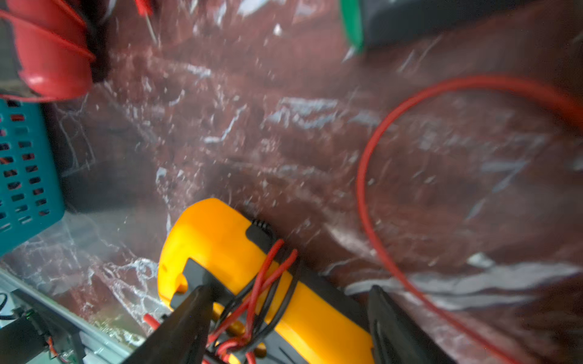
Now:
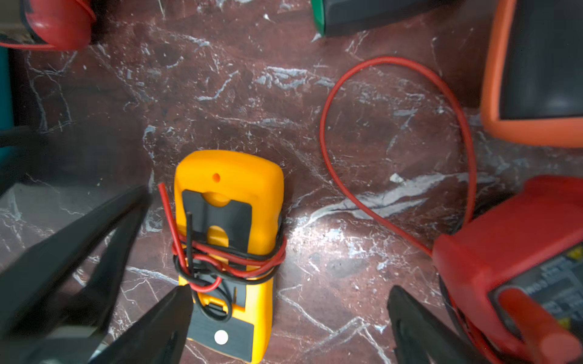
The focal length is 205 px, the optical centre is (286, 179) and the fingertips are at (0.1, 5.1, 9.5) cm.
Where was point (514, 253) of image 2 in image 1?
out of view
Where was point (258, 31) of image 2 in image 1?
[269, 51]
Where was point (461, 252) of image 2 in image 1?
out of view
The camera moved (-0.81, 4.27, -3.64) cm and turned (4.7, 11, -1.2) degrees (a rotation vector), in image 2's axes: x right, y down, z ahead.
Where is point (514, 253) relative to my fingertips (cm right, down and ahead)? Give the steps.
Same point in image 1: out of view, so can't triangulate
Estimated depth ≈ 8.4 cm
Right of the camera ≈ 9.4 cm
Down from the camera ≈ 2.8 cm
Offset = (right, down, depth) - fingertips = (9.4, 2.8, 8.4) - (0.1, 5.1, 9.5) = (9.3, -2.3, -1.1) cm
Between the fingers? no
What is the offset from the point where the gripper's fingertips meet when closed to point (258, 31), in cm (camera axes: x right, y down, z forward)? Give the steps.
Same point in image 1: (269, 51)
Lens distortion: small, but non-square pixels can throw off triangulation
Estimated depth ≈ 13.8 cm
Right of the camera ≈ -1.9 cm
Down from the camera ≈ -9.3 cm
Offset = (right, down, depth) - fingertips = (-1.9, -9.3, 13.8) - (0.1, 5.1, 9.5) = (-2.0, -14.4, 4.3) cm
Between the fingers? no
